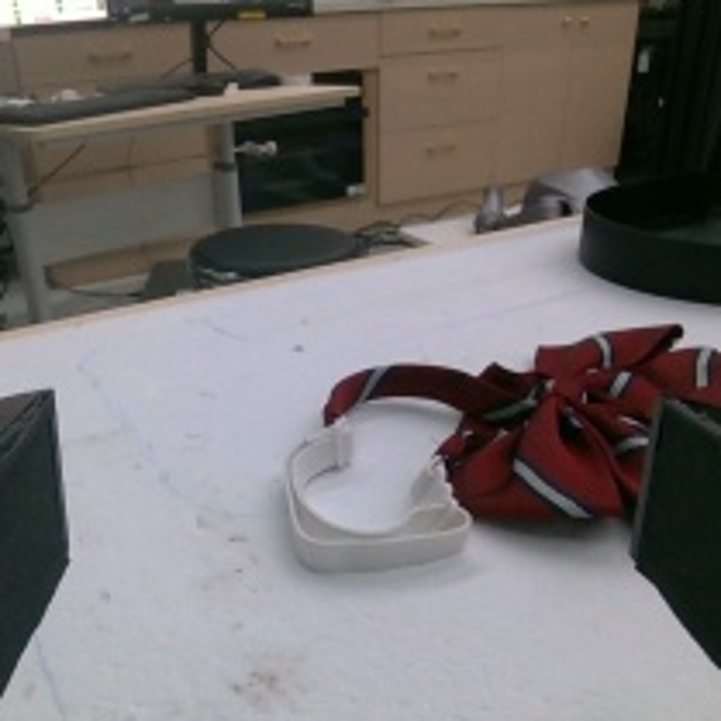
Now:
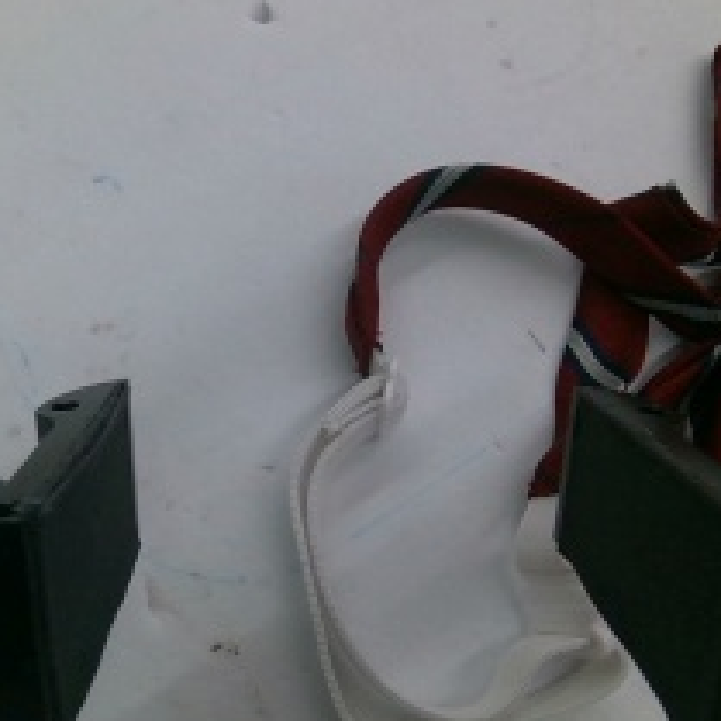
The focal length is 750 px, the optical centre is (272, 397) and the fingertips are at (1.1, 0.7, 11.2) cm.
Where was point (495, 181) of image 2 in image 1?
[404, 374]
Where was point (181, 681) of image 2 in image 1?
[209, 550]
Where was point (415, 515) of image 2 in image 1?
[358, 492]
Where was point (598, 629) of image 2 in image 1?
[452, 502]
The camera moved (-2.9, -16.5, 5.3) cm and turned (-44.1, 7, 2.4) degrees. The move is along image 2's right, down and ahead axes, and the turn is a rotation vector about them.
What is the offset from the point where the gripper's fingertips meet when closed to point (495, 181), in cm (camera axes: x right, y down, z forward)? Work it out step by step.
In image 1: (404, 374)
Lens distortion: small
Without the rotation = (404, 374) rotated by (44.1, -7, -2.4) degrees = (324, -376)
Disparity in y = -376 - 181 = -557 px
Pixels from centre = -376 - 397 = -773 px
Depth = (focal length · move down - pixels from centre · move ahead) / disparity = (750 · (-16.5) - (-773) · 5.3) / (-557) = (-12375 - (-4096.9)) / (-557) = -8278.1 / (-557) = 14.9 cm
Right of the camera = (x - centre x) · depth / focal length = (495 - 272) · 14.9 / 750 = 4.4 cm
Down from the camera = (y - centre y) · depth / focal length = (181 - 397) · 14.9 / 750 = -4.3 cm
Offset = (right, down, depth) - fingertips = (4.4, -4.3, 14.9) - (1.1, 0.7, 11.2) = (3.3, -5.0, 3.7) cm
Would closing now pinch that exact spot? no
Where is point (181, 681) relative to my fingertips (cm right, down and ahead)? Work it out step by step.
In image 1: (209, 550)
Lens distortion: small
Without the rotation = (209, 550) rotated by (44.1, -7, -2.4) degrees = (86, -80)
Disparity in y = -80 - 681 = -761 px
Pixels from centre = -80 - 397 = -477 px
Depth = (focal length · move down - pixels from centre · move ahead) / disparity = (750 · (-16.5) - (-477) · 5.3) / (-761) = (-12375 - (-2528.1)) / (-761) = -9846.9 / (-761) = 12.9 cm
Right of the camera = (x - centre x) · depth / focal length = (181 - 272) · 12.9 / 750 = -1.6 cm
Down from the camera = (y - centre y) · depth / focal length = (681 - 397) · 12.9 / 750 = 4.9 cm
Offset = (right, down, depth) - fingertips = (-1.6, 4.9, 12.9) - (1.1, 0.7, 11.2) = (-2.7, 4.2, 1.7) cm
Would closing now pinch that exact spot? no
